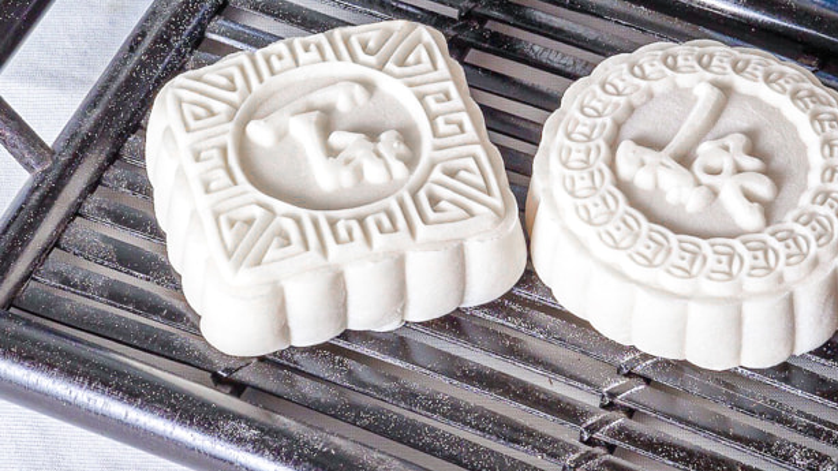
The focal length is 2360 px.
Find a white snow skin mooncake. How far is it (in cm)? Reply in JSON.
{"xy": [329, 187], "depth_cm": 45.8}
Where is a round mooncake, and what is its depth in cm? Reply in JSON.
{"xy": [710, 205], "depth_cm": 45.6}
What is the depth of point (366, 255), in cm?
45.0
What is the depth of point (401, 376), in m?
0.467
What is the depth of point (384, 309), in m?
0.460
